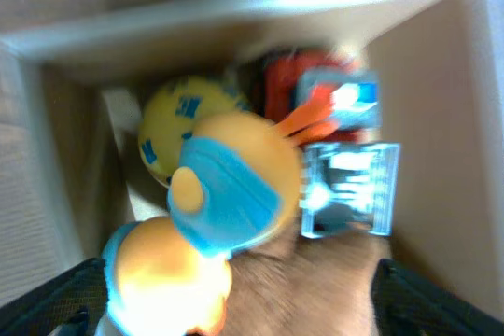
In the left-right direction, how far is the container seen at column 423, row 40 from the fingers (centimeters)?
9.7 to the right
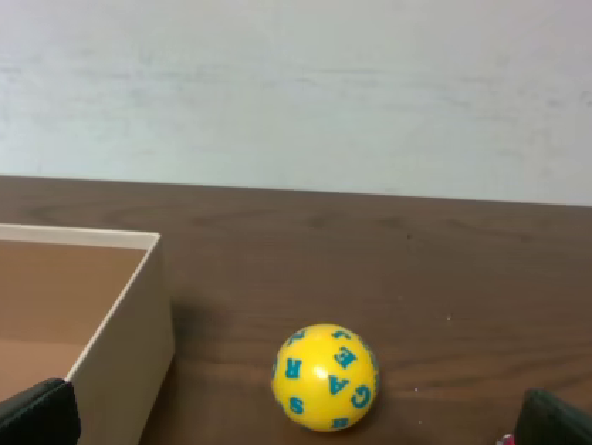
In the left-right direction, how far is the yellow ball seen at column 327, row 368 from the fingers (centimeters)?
2.0 to the right
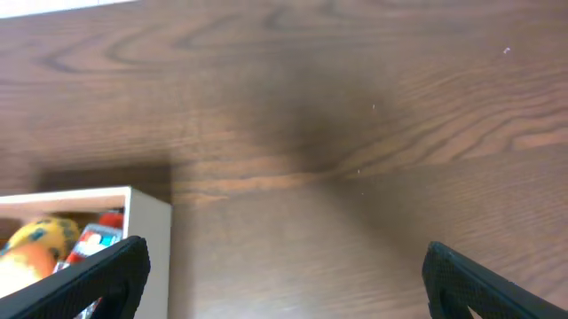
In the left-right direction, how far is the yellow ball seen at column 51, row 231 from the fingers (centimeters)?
23.0 to the left
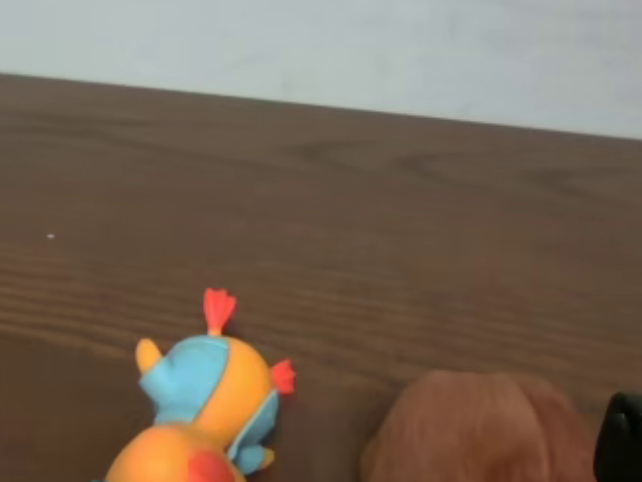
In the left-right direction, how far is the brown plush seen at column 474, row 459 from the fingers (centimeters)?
5.7 to the right
